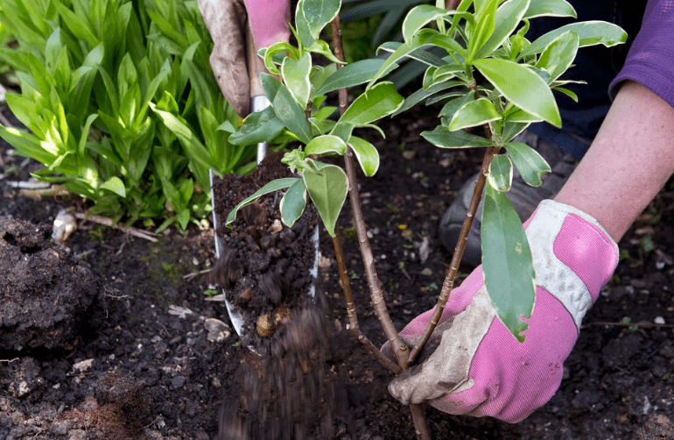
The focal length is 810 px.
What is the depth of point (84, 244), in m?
0.730
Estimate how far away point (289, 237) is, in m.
0.650
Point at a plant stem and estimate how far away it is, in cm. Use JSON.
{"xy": [459, 248], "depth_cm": 49.4}
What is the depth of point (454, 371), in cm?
53.1
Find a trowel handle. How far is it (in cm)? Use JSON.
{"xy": [256, 86], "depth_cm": 67.8}
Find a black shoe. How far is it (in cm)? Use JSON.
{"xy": [515, 196], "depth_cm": 78.9}
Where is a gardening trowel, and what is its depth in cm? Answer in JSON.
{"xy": [262, 153], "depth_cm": 69.4}
